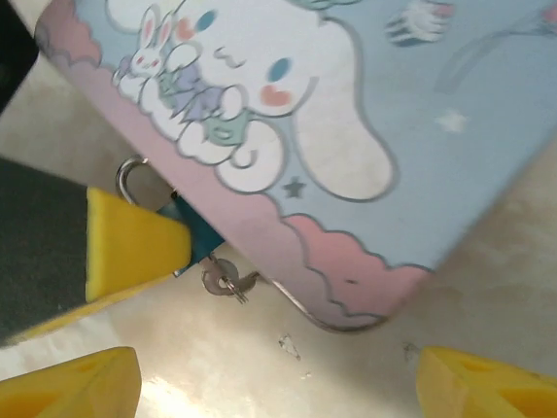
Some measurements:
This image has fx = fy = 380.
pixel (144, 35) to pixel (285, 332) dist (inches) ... 5.1
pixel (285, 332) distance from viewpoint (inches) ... 6.5
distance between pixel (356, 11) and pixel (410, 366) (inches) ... 5.0
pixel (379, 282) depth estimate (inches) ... 3.5
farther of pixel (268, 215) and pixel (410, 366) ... pixel (410, 366)
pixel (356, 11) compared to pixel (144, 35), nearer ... pixel (356, 11)
